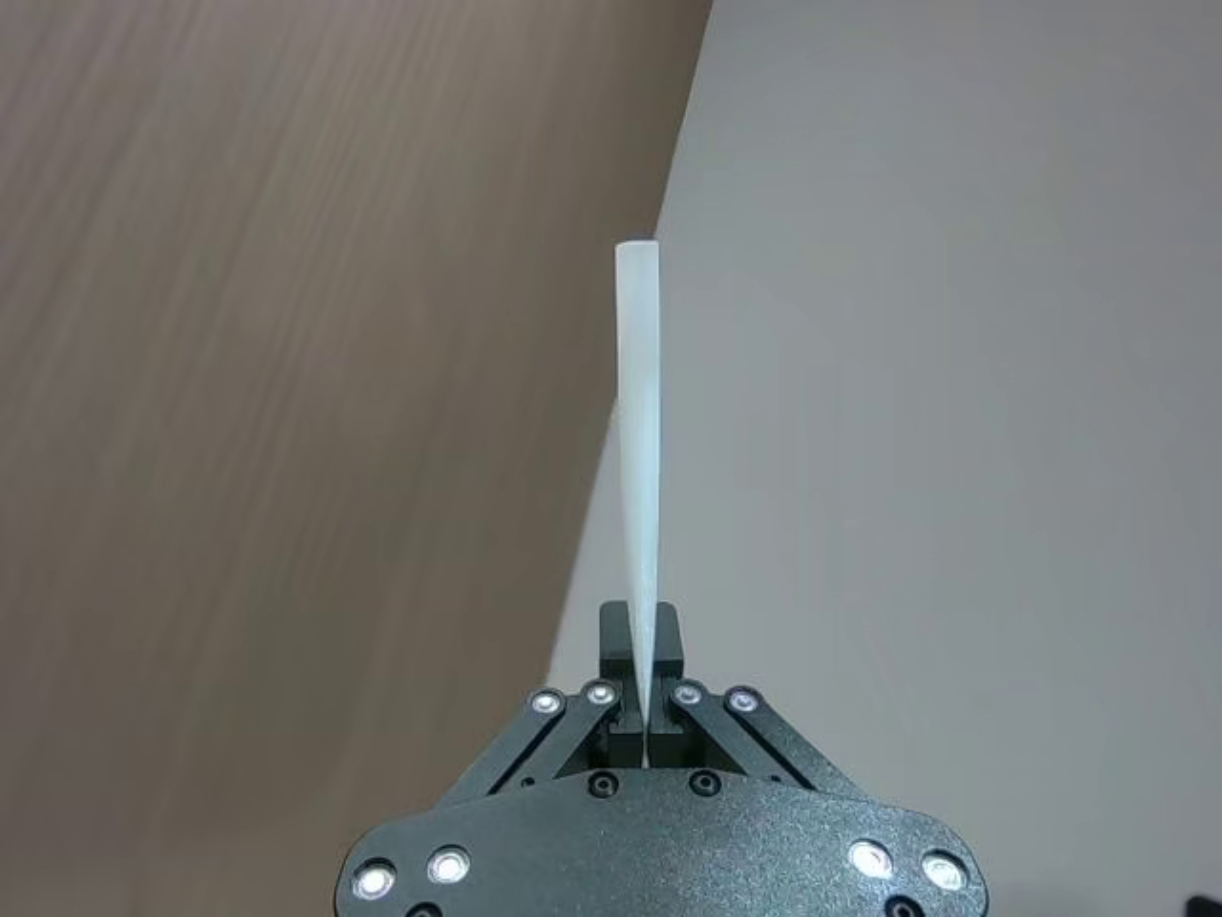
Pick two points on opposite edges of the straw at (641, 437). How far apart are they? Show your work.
Real size: about 9.7 cm
Edges: (636, 241), (648, 709)
Apparent size = sqrt((648 - 636)^2 + (709 - 241)^2) = 468 px
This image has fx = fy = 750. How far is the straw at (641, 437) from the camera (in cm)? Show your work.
Depth = focal length * real size / apparent size = 750 * 9.7 / 468 = 15.5 cm
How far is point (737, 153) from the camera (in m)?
0.711
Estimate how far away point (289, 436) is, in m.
0.388
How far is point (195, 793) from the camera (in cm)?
37.4
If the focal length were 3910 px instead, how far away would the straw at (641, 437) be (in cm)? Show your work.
Depth = focal length * real size / apparent size = 3910 * 9.7 / 468 = 81.0 cm
